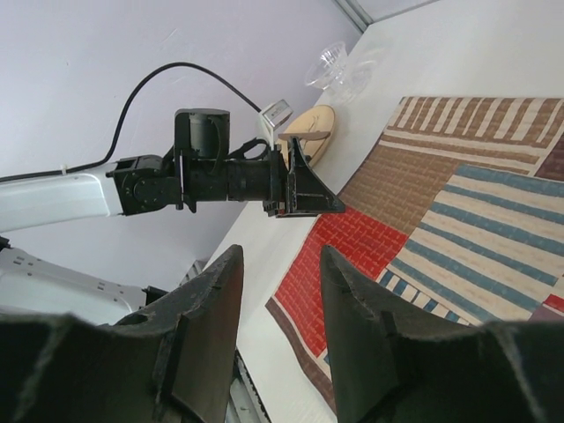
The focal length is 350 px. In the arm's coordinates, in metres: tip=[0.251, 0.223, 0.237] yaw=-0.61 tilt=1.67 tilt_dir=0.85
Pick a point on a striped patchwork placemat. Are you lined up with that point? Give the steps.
Striped patchwork placemat: at (453, 219)
Going straight down, the gripper lands at: (511, 382)
Offset right in the picture ≈ 0.017 m (measured parallel to the ground, though from here the point appears left of the landing spot)
Offset up in the picture ≈ 0.162 m
Picture right, in the arm's axes = (cos(yaw), sin(yaw)) = (cos(-0.61), sin(-0.61)) = (0.820, -0.573)
Picture up, in the arm's axes = (-sin(yaw), cos(yaw)) = (0.573, 0.820)
Move = offset right × picture right + offset up × picture up = 0.017 × (0.820, -0.573) + 0.162 × (0.573, 0.820) = (0.107, 0.123) m
Target = tip + move = (0.251, 0.223) + (0.107, 0.123) = (0.358, 0.346) m
Length of the move = √(0.107² + 0.123²) = 0.163 m
Lined up (within 0.02 m)? 0.163 ≥ 0.02, so no
